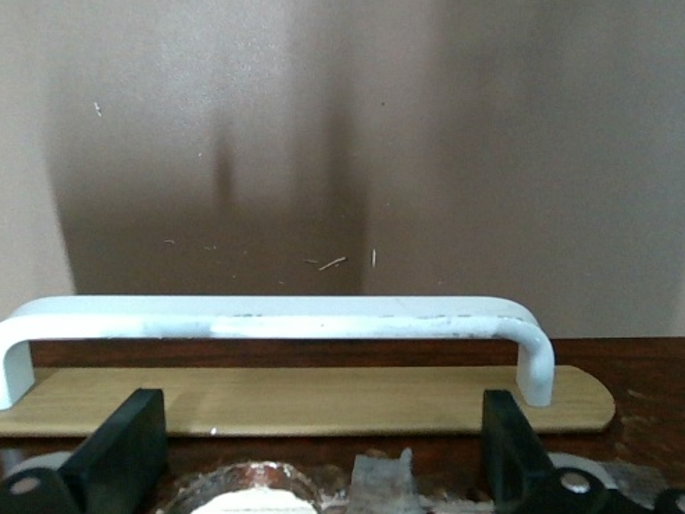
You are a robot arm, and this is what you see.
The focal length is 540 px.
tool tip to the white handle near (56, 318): 80 mm
